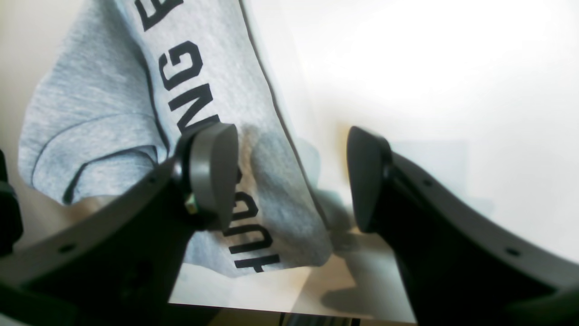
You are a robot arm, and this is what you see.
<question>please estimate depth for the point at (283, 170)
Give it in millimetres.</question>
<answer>159 mm.</answer>
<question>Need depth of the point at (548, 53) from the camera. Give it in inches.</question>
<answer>4.4 in.</answer>
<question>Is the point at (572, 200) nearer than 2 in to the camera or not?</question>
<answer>No.</answer>
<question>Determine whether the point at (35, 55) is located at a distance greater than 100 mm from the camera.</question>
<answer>Yes.</answer>
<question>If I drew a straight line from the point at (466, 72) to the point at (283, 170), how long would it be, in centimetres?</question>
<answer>11.3 cm.</answer>
